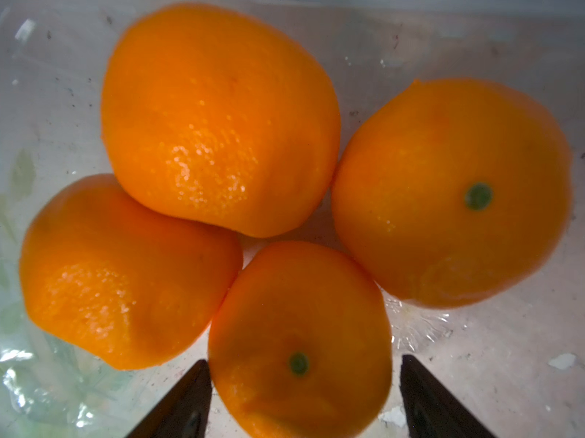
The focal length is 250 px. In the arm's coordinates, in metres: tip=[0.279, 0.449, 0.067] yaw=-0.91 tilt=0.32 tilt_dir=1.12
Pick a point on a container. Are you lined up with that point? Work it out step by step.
Container: pixel (539, 356)
Where the gripper would land: (300, 365)
Error right in the picture ≈ 0.123 m
Error up in the picture ≈ -0.022 m (measured in the arm's xy plane; from this camera angle, the point appears above the landing spot)
Picture right, in the arm's axes = (cos(yaw), sin(yaw)) = (cos(-0.91), sin(-0.91)) = (0.614, -0.790)
Picture up, in the arm's axes = (-sin(yaw), cos(yaw)) = (0.790, 0.614)
Move = error right * picture right + error up * picture up = 0.123 * (0.614, -0.790) + (-0.022) * (0.790, 0.614) = (0.058, -0.111) m
New position = tip + move = (0.279, 0.449) + (0.058, -0.111) = (0.337, 0.338) m
Distance to move = sqrt(0.058^2 + (-0.111)^2) = 0.125 m
Lined up (within 0.02 m)? 0.125 >= 0.02, so no
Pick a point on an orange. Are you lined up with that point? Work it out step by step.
Orange: pixel (127, 274)
Where the gripper would land: (300, 365)
Error right in the picture ≈ -0.051 m
Error up in the picture ≈ 0.039 m
Picture right, in the arm's axes = (cos(yaw), sin(yaw)) = (cos(-0.91), sin(-0.91)) = (0.614, -0.790)
Picture up, in the arm's axes = (-sin(yaw), cos(yaw)) = (0.790, 0.614)
Move = error right * picture right + error up * picture up = -0.051 * (0.614, -0.790) + 0.039 * (0.790, 0.614) = (-0.001, 0.064) m
New position = tip + move = (0.279, 0.449) + (-0.001, 0.064) = (0.278, 0.513) m
Distance to move = sqrt((-0.001)^2 + 0.064^2) = 0.064 m
Lined up (within 0.02 m)? 0.064 >= 0.02, so no
